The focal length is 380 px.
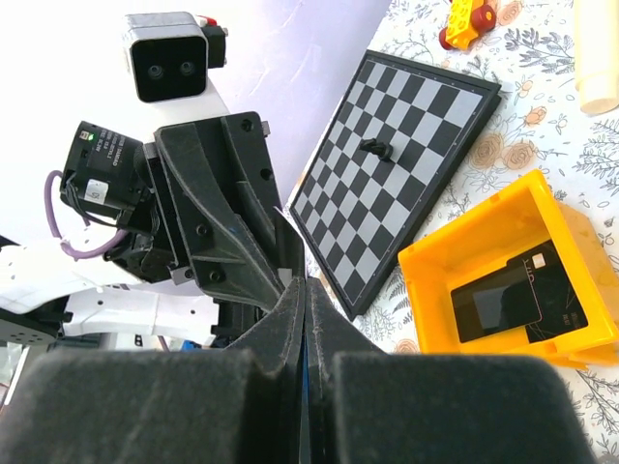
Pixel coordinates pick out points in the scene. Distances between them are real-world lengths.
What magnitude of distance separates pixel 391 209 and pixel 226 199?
0.300m

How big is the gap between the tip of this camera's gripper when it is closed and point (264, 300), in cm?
4.9

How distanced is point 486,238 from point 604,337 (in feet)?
0.429

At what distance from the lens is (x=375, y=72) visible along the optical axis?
23.11 inches

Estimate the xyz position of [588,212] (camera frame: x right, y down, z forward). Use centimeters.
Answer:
(21.9, -1.9, 29.5)

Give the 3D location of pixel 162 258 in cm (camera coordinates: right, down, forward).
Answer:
(-13.0, 2.0, 33.2)

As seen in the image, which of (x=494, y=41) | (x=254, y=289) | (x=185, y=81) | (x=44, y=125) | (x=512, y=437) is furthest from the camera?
(x=44, y=125)

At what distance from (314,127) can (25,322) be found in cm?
57.1

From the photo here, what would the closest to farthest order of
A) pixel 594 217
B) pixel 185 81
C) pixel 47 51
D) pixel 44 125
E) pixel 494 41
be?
pixel 185 81, pixel 594 217, pixel 494 41, pixel 47 51, pixel 44 125

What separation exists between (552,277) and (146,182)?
1.056ft

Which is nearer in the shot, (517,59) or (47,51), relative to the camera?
(517,59)

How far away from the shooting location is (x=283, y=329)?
0.092 metres

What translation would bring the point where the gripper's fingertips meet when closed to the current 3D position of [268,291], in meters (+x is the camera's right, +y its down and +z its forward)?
(-0.019, 0.007, 0.035)

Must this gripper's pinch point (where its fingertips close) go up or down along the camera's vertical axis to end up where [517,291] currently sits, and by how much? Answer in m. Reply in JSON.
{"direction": "down", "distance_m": 0.028}

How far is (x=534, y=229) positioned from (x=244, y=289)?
0.248 metres

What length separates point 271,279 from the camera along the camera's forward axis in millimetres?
180

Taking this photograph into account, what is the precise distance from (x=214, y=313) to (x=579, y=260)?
462mm

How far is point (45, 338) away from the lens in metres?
0.455

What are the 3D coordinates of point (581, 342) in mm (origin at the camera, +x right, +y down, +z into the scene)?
(152, 60, 210)

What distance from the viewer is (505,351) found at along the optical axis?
32.0 centimetres

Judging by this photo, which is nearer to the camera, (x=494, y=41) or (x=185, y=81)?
(x=185, y=81)

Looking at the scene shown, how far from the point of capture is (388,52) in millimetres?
608

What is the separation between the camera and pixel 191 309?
1.791 ft

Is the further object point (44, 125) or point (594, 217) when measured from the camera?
point (44, 125)

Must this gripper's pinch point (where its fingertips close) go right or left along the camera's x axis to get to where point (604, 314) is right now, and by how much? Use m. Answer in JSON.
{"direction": "right", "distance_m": 0.162}

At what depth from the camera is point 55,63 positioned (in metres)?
0.573

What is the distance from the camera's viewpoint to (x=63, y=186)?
270mm
